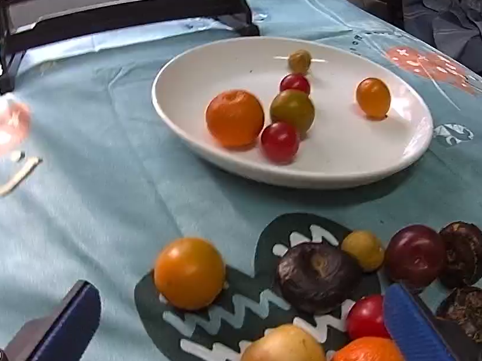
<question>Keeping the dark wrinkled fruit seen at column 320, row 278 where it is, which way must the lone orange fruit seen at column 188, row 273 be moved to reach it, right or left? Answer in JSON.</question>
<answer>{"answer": "right"}</answer>
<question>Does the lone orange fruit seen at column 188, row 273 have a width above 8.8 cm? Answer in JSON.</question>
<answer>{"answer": false}</answer>
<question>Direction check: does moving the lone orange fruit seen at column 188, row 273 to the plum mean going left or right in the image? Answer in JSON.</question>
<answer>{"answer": "right"}</answer>
